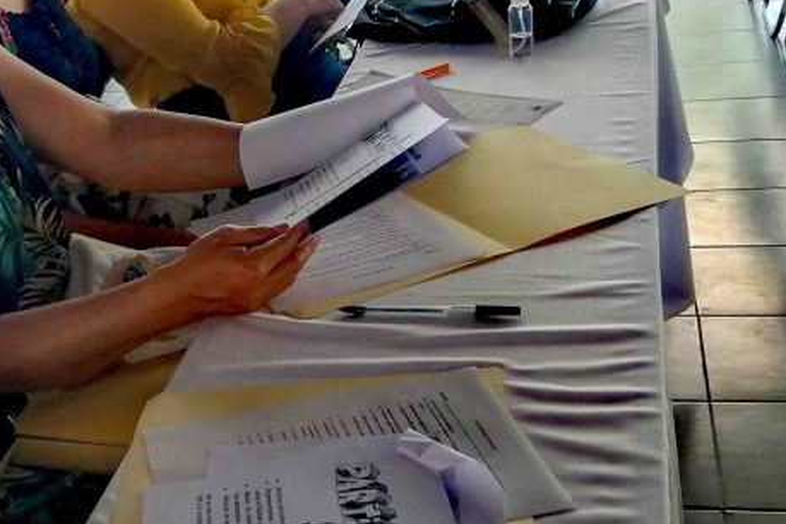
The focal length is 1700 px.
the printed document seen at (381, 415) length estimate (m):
0.27
